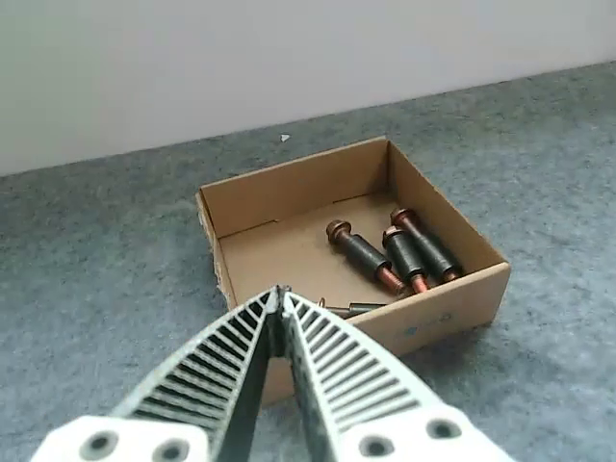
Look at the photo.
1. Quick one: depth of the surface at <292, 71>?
Maybe 44.4 centimetres.
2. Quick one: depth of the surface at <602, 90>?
Maybe 45.4 centimetres.
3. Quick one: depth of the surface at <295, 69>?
Maybe 44.4 centimetres.
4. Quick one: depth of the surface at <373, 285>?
Maybe 29.9 centimetres.
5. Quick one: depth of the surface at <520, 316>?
Maybe 27.1 centimetres.
